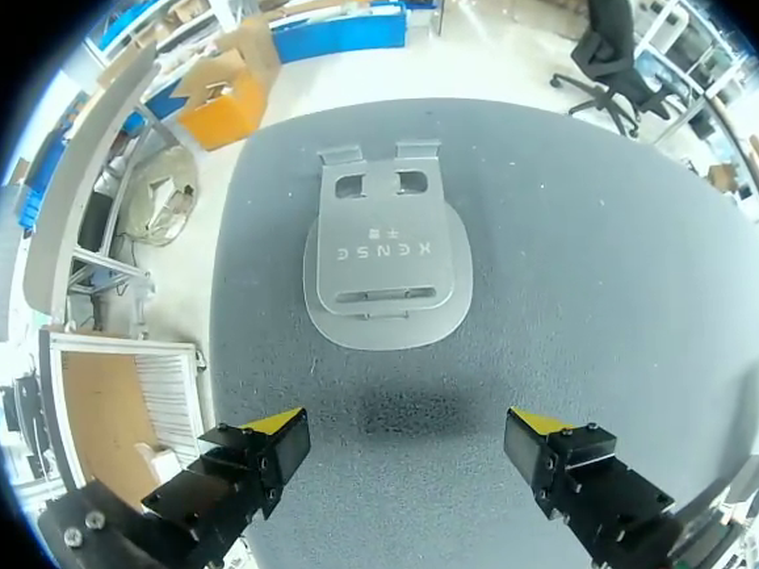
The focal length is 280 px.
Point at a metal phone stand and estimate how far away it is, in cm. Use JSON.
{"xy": [388, 305], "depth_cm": 11.5}
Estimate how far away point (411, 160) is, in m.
0.122
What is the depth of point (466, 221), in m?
0.143
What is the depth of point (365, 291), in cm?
11.6
